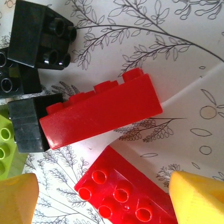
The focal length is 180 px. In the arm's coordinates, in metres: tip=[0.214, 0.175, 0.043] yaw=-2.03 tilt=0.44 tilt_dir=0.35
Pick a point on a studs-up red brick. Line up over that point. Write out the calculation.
Studs-up red brick: pixel (124, 194)
Where the gripper would land: (111, 169)
Offset right in the image ≈ 0.008 m
Offset up in the image ≈ -0.014 m
Image right, in the arm's axes = (cos(yaw), sin(yaw)) = (cos(-2.03), sin(-2.03)) = (-0.443, -0.896)
Image up, in the arm's axes = (-sin(yaw), cos(yaw)) = (0.896, -0.443)
Move = offset right × image right + offset up × image up = 0.008 × (-0.443, -0.896) + (-0.014) × (0.896, -0.443) = (-0.016, -0.001) m
Target = tip + move = (0.214, 0.175) + (-0.016, -0.001) = (0.198, 0.174) m
Distance to move = √((-0.016)² + (-0.001)²) = 0.016 m
Lined up to begin with (within 0.02 m)? 0.016 < 0.02, so yes
